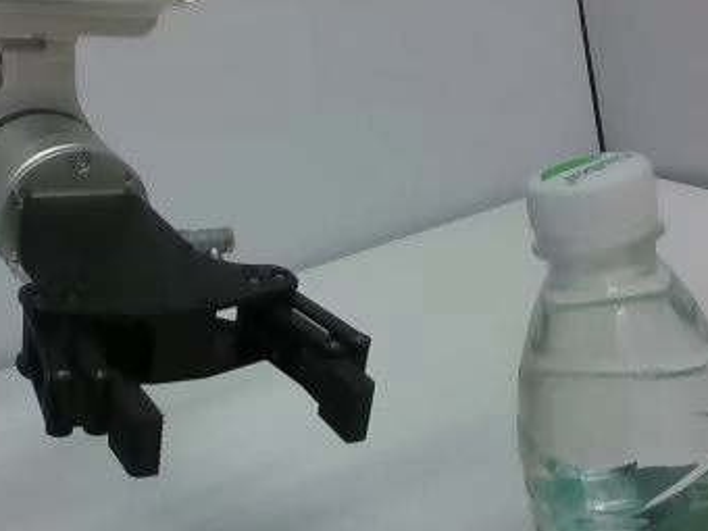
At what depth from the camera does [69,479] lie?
648mm

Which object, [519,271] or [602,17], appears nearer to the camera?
[519,271]

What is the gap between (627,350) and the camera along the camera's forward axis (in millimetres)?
310

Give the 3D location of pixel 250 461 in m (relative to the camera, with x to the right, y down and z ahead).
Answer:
(-0.051, 0.097, 0.619)

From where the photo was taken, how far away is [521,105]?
99.0cm

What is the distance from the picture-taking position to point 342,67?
36.40 inches

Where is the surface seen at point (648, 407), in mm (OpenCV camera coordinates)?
(72, 35, 310)

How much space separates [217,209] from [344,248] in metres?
0.106

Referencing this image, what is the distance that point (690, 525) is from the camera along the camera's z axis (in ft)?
1.040

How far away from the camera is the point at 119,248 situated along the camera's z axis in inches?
16.09

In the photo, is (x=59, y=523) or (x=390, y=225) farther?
(x=390, y=225)

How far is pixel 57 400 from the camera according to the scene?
0.359 metres

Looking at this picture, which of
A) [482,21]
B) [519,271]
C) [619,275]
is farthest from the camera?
[482,21]

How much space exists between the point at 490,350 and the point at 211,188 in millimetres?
291

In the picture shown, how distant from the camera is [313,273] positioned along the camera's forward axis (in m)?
0.911

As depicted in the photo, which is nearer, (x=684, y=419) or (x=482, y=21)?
(x=684, y=419)

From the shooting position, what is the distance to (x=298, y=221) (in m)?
0.931

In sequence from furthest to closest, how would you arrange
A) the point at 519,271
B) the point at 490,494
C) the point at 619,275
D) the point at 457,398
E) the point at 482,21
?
the point at 482,21 → the point at 519,271 → the point at 457,398 → the point at 490,494 → the point at 619,275

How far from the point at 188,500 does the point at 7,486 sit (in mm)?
123

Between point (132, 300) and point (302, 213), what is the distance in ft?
1.800

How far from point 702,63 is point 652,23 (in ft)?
0.187

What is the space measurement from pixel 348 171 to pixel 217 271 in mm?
542

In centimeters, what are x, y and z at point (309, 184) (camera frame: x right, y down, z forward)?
(-3.3, -6.0, 92.9)
